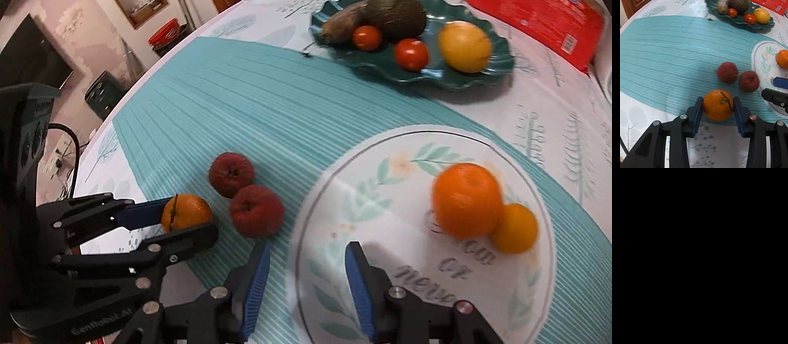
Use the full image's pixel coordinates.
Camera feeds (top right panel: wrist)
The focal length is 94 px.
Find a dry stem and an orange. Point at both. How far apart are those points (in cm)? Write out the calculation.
Dry stem: at (726, 98), depth ≈ 10.2 cm
Orange: at (718, 107), depth ≈ 9.7 cm
Difference in the image plane ≈ 1.3 cm
Depth difference = 10.2 − 9.7 = 0.5 cm
Distance = √(difference in the image plane² + depth difference²) = √(1.3² + 0.5²) = 1.4 cm
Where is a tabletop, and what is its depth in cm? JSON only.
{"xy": [714, 144], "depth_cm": 10.7}
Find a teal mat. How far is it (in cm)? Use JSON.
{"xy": [664, 52], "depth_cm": 15.3}
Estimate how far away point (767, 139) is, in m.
0.116
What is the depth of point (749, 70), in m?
0.167
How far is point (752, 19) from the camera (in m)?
0.206
